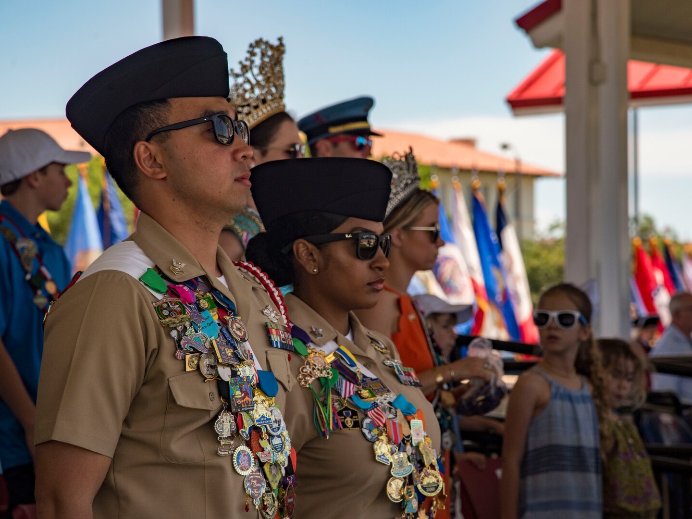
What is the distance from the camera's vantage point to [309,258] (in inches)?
94.8

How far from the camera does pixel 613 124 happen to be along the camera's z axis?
6171 millimetres

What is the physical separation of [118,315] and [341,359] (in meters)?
0.84

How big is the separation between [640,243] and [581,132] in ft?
49.2

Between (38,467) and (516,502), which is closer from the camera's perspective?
(38,467)

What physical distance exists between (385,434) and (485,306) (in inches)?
447

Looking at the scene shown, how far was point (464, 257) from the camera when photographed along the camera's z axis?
13444 mm

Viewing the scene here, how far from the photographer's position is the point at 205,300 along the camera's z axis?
1.67m

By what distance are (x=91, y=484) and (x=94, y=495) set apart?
4 cm

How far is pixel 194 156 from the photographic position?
1736mm

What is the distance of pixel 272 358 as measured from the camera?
183cm

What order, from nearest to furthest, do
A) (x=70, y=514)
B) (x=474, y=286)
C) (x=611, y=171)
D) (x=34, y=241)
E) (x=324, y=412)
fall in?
(x=70, y=514)
(x=324, y=412)
(x=34, y=241)
(x=611, y=171)
(x=474, y=286)

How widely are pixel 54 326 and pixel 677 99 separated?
954cm

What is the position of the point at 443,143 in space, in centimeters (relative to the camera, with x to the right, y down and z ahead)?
(668, -793, 5693)

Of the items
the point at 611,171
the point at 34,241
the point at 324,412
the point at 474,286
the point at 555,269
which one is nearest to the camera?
the point at 324,412

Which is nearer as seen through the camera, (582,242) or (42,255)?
(42,255)

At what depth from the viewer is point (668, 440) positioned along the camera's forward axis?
4.79 meters

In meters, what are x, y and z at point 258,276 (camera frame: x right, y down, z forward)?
(-0.22, 0.04, 2.11)

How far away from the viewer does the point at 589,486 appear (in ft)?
11.0

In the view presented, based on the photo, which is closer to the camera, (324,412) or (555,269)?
(324,412)

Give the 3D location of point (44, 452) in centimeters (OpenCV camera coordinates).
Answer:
(-52, 34, 144)

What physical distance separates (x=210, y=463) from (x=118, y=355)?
0.88 feet

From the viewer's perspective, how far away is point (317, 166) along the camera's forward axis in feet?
7.89
